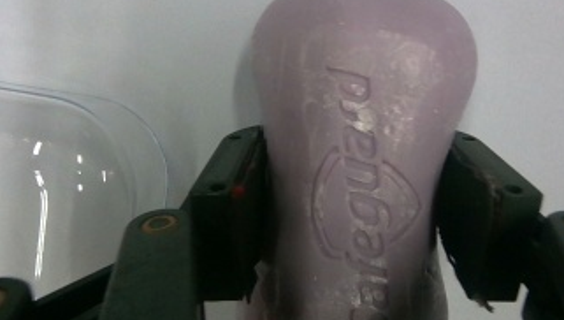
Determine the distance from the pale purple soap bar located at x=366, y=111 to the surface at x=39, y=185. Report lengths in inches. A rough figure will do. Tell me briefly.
Looks like 4 inches.
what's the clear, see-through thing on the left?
It looks like a clear plastic container or tray with rounded corners.
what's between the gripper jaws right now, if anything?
The gripper has a pale purple bar of soap between its jaws.
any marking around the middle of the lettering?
Yes, there's a shield-like outline moulded around the middle of the lettering.
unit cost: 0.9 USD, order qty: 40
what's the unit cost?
The unit cost is 0.9 USD.
